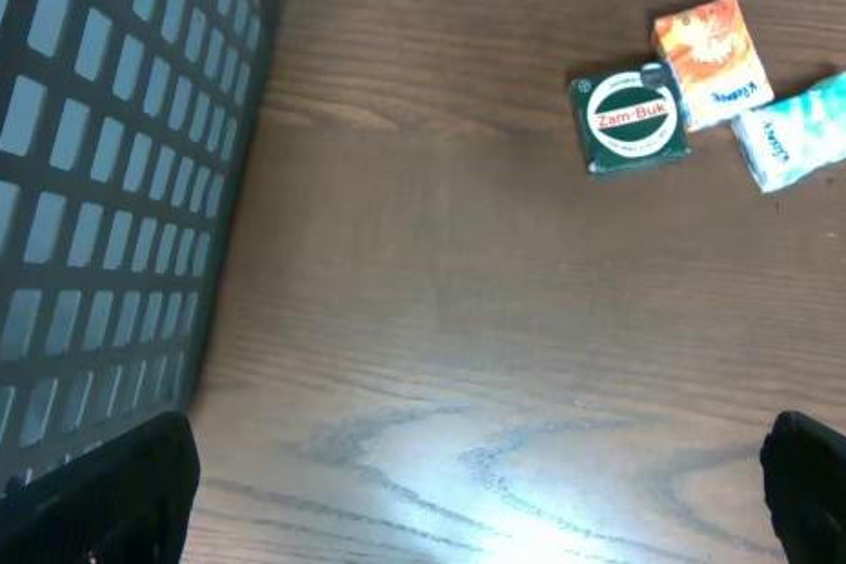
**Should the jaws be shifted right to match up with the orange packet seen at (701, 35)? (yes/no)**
Yes

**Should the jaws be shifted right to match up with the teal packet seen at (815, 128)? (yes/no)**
Yes

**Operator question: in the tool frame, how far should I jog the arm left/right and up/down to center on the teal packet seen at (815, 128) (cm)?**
Right: 20.6 centimeters; down: 2.4 centimeters

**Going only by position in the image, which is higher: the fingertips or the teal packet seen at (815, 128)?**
The teal packet seen at (815, 128)

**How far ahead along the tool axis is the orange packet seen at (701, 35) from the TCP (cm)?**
32.0 centimeters

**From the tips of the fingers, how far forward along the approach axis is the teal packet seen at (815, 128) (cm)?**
27.7 centimeters

